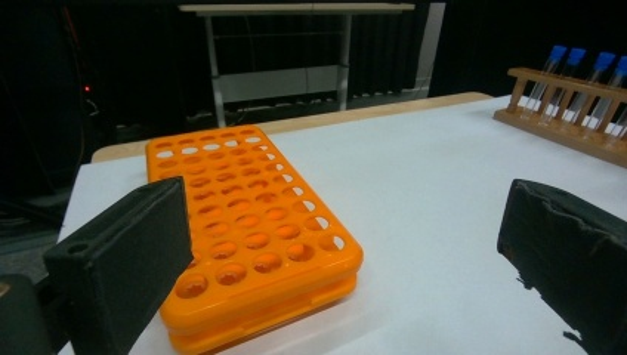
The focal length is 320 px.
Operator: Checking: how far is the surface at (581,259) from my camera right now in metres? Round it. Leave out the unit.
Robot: 0.06
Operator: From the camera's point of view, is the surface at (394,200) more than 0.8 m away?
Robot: no
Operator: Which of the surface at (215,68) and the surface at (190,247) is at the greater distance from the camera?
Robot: surface at (215,68)
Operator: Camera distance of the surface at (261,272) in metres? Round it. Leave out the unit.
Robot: 0.19
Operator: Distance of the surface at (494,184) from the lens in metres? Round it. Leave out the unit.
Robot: 0.38
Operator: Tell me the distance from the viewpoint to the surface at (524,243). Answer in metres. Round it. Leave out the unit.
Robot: 0.08
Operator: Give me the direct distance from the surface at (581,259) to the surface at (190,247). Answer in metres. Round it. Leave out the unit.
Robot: 0.09
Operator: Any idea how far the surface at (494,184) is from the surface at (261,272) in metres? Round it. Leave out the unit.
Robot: 0.31
